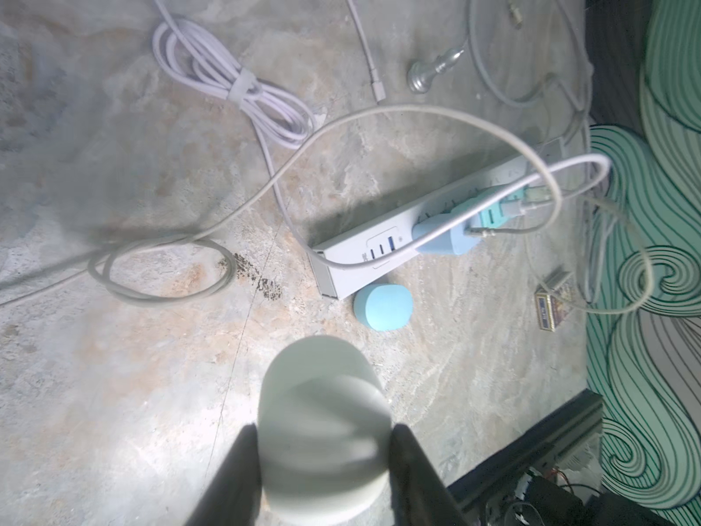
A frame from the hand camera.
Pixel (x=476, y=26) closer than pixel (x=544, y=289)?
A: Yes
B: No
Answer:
A
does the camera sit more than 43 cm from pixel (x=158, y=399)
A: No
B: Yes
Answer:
A
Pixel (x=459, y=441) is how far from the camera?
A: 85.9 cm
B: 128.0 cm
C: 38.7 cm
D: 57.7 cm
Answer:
C
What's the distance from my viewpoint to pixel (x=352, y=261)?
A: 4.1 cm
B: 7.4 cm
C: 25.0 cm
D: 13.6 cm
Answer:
C
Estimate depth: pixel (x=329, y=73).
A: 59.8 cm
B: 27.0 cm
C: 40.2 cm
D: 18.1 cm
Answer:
B
